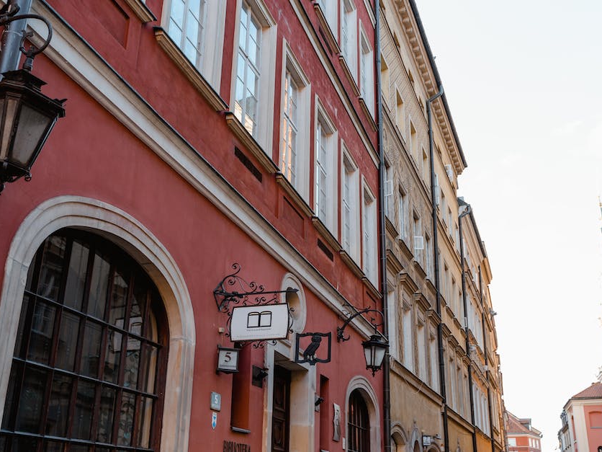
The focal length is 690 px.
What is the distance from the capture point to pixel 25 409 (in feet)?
16.0

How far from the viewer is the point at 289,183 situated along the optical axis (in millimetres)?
9659

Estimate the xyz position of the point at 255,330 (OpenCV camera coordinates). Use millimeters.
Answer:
(-465, 1069, 7147)

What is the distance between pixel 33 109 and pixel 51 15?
5.02 ft

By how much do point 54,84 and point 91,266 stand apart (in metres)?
1.50

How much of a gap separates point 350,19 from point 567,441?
7359 cm

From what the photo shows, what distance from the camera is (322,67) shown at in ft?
40.2

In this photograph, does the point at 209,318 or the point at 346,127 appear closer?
the point at 209,318

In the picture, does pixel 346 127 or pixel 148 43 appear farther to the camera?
pixel 346 127

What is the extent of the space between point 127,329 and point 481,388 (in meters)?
28.4

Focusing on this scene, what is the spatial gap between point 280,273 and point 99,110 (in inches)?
162

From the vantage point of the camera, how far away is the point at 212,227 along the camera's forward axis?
749 cm

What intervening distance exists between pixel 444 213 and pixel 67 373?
2235cm

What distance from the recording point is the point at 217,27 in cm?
805

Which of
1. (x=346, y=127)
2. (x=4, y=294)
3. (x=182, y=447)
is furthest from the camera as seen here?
(x=346, y=127)

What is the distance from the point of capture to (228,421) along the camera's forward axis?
740cm

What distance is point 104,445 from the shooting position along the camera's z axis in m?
5.63

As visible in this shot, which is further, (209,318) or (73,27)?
(209,318)

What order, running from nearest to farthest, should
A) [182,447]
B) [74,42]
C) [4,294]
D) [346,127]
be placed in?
[4,294]
[74,42]
[182,447]
[346,127]

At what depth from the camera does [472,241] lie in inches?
1381

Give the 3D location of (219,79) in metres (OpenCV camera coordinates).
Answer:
(-0.92, -1.66, 7.97)

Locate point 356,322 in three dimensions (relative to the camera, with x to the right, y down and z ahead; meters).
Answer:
(1.02, 1.78, 12.73)

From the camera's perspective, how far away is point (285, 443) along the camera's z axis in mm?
9474
